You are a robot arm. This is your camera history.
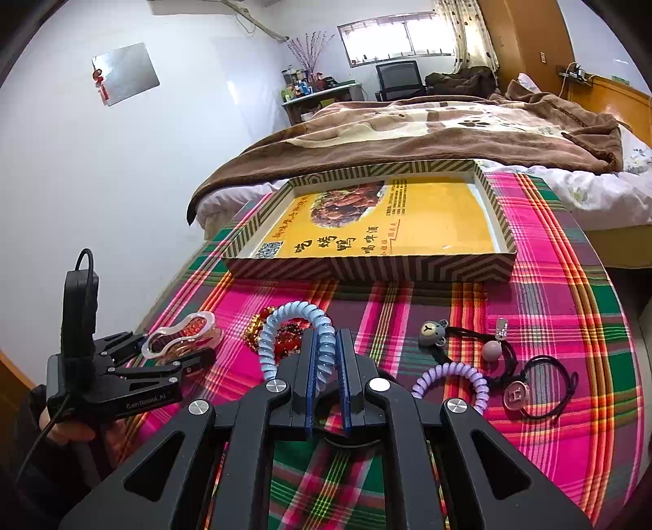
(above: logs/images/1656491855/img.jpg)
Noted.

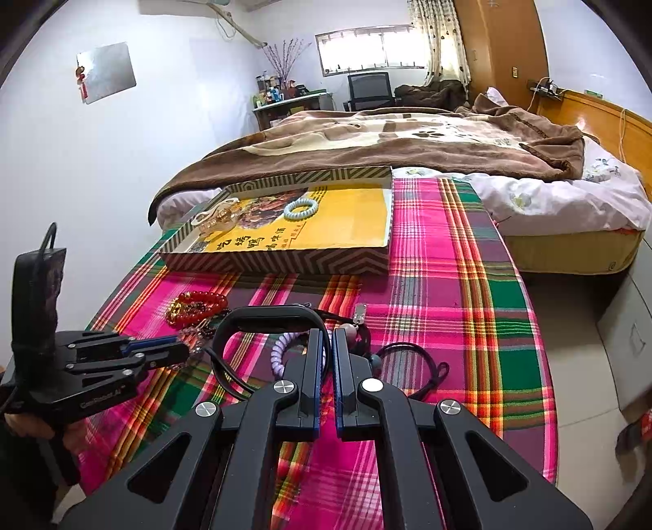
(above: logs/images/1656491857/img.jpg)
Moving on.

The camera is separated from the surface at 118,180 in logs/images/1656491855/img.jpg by 0.91 m.
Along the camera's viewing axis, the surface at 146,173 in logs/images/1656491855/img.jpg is 1.06 m out.
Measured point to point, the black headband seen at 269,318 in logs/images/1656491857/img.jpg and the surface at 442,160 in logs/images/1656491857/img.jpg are 0.72 m apart.
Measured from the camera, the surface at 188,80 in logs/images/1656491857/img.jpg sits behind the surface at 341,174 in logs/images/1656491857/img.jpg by 0.86 m.
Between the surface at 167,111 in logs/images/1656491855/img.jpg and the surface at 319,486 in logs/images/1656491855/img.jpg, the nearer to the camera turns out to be the surface at 319,486 in logs/images/1656491855/img.jpg.
